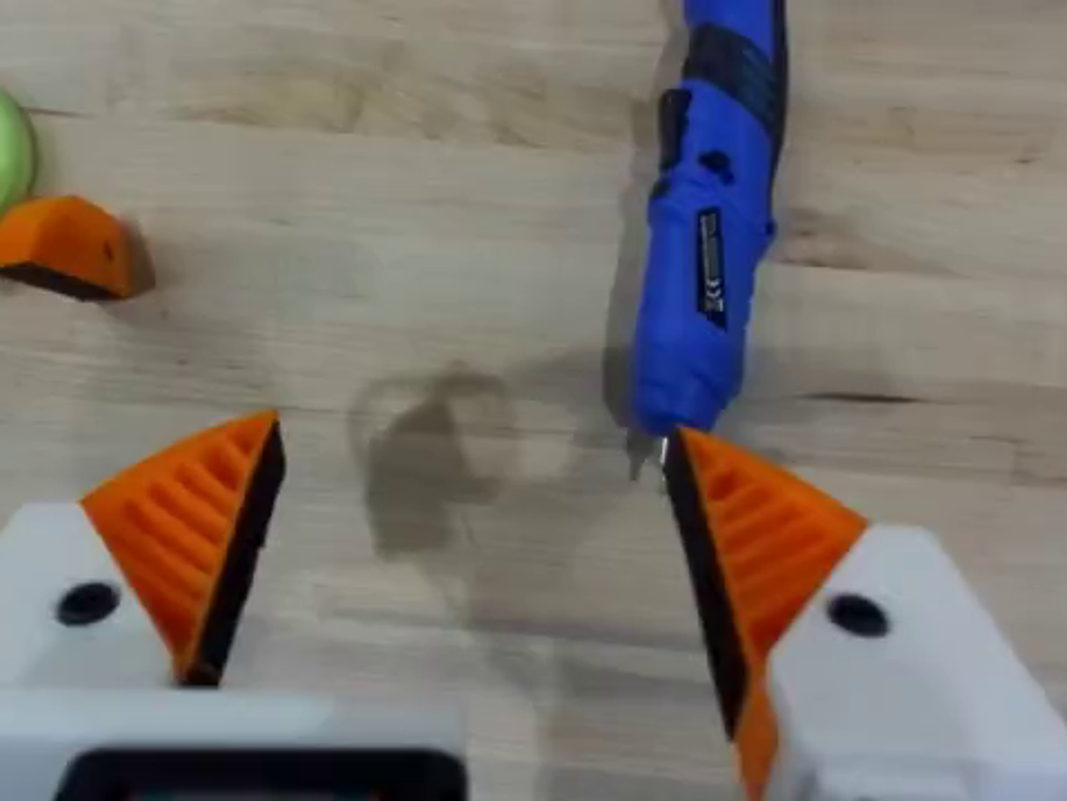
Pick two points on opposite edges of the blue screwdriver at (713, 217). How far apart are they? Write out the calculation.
True size ≈ 5.3 cm
Edges: (651, 211), (774, 224)
Size in pixels = √((774 - 651)² + (224 - 211)²) = 124 px
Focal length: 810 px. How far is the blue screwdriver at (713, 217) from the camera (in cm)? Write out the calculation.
Depth = focal length × true size / size in pixels = 810 × 5.3 / 124 = 34.6 cm
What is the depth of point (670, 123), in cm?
35.2
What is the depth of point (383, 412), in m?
0.383
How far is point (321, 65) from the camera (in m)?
0.388
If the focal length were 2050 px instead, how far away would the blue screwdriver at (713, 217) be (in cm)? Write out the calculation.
Depth = focal length × true size / size in pixels = 2050 × 5.3 / 124 = 87.6 cm
